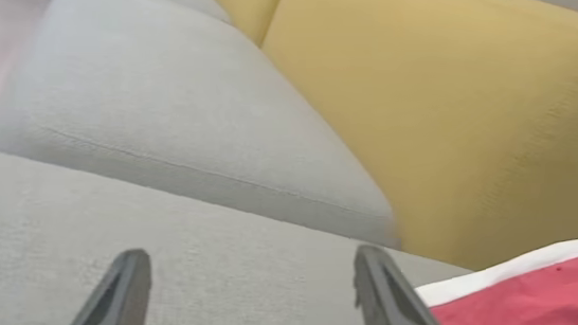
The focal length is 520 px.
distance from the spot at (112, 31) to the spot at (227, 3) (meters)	1.242
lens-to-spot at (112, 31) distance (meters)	0.887
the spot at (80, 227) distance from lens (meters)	0.329
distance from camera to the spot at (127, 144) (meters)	0.578
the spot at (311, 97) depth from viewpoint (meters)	1.224
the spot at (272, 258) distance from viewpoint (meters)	0.394
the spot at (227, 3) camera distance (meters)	2.066
